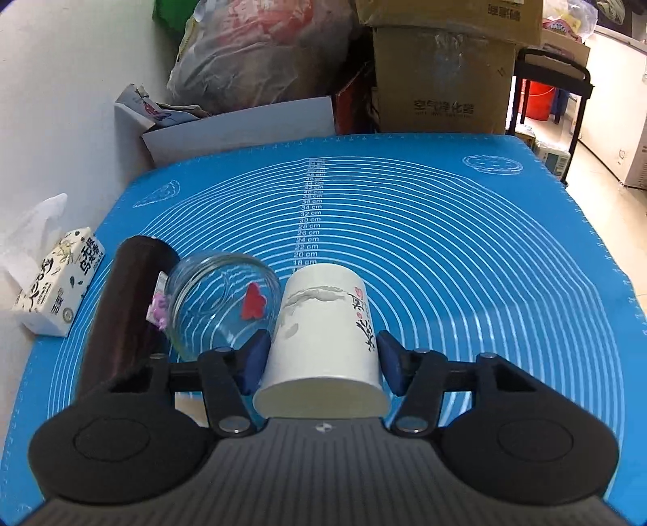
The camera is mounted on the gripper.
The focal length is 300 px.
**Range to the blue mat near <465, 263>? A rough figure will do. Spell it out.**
Two hundred thirty-eight millimetres.

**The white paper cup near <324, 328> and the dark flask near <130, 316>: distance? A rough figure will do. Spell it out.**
One hundred thirty-eight millimetres.

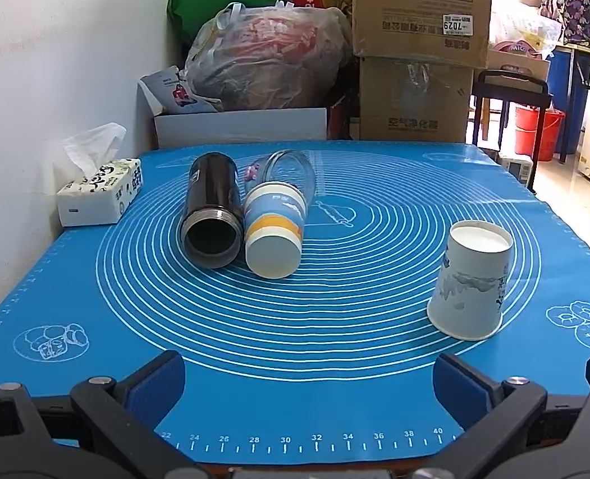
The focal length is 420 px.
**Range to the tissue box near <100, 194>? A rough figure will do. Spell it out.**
Four hundred ninety-two millimetres.

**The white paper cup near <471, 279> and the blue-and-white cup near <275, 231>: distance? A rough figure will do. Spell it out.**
One hundred seventy-two millimetres.

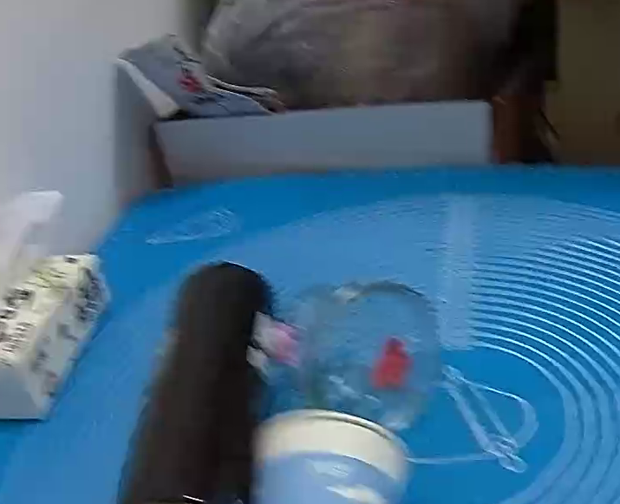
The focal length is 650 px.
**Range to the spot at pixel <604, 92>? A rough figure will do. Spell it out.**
Five hundred ninety-six millimetres.

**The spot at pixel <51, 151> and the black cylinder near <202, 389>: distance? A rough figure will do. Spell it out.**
Three hundred fifty-three millimetres.

